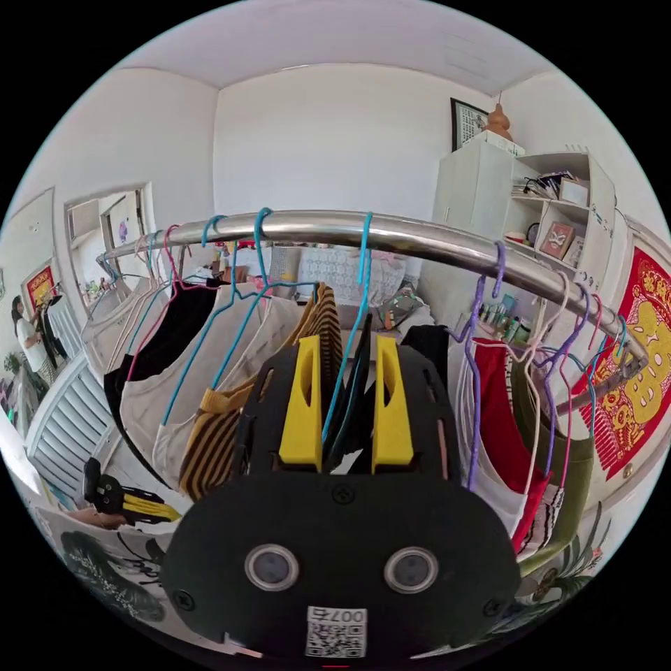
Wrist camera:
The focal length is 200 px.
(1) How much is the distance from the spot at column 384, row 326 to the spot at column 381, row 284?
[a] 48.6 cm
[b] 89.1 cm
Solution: a
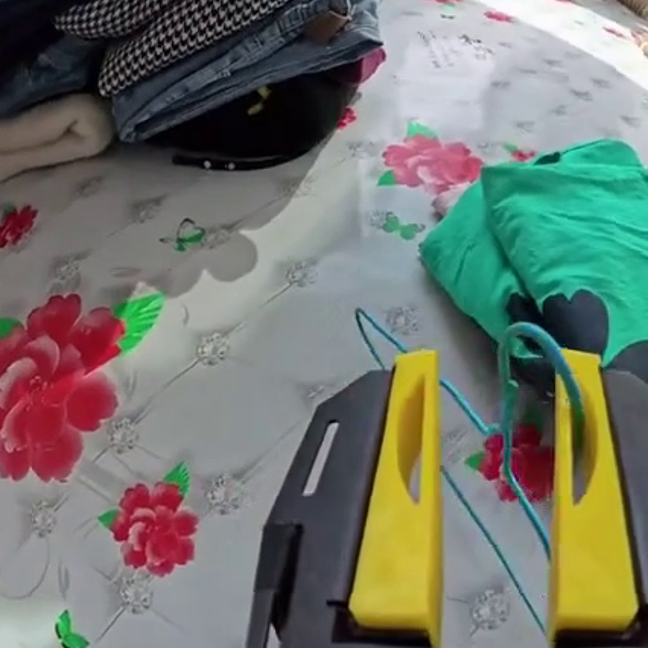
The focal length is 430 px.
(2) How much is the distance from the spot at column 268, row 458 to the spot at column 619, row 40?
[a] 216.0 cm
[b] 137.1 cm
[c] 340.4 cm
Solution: b
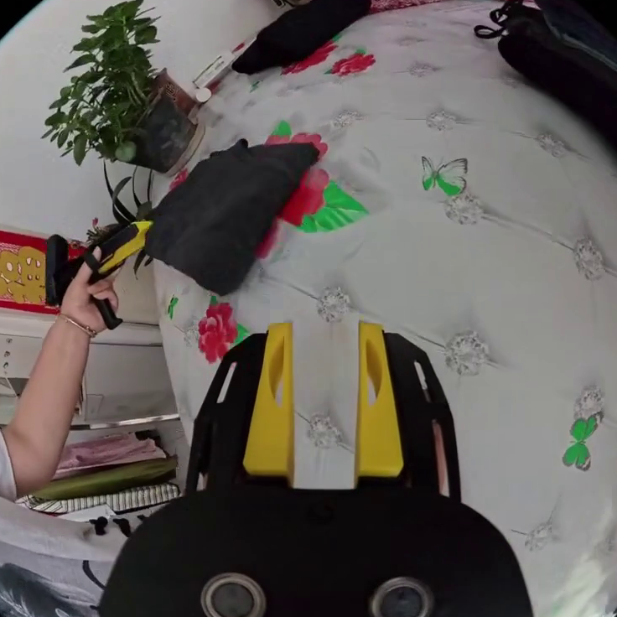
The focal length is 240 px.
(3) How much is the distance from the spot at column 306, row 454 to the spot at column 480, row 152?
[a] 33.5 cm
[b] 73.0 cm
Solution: a
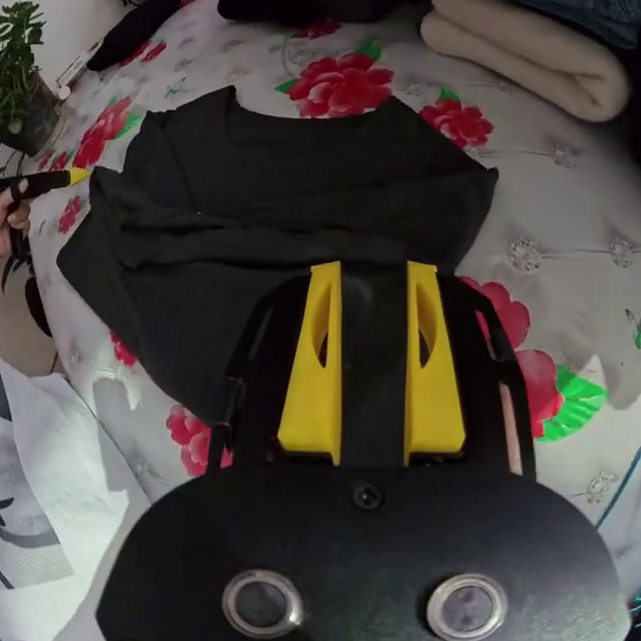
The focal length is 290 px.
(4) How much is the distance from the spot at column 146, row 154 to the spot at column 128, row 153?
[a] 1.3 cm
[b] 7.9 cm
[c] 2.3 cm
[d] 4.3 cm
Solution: d
